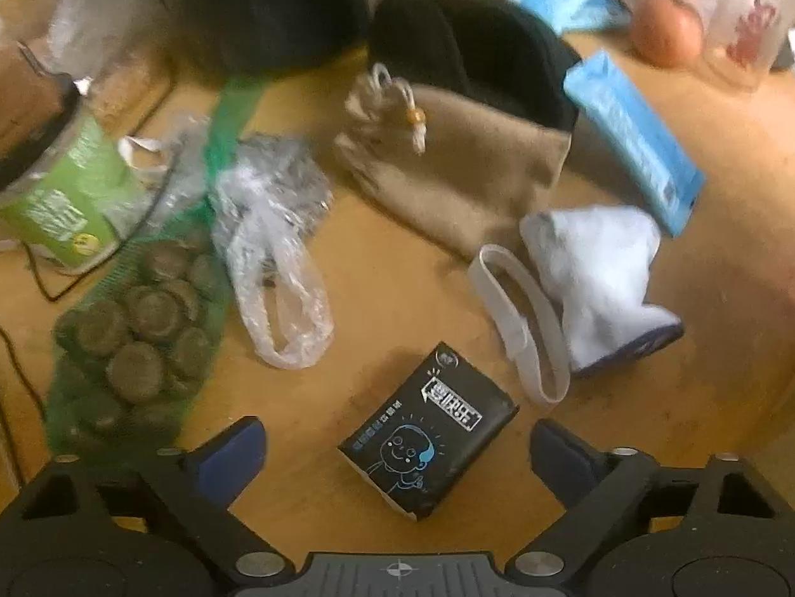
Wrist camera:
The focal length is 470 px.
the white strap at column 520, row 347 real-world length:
8.7 cm.
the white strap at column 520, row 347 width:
3.0 cm.
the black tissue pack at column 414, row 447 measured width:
4.5 cm.
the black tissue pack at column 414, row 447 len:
6.9 cm.
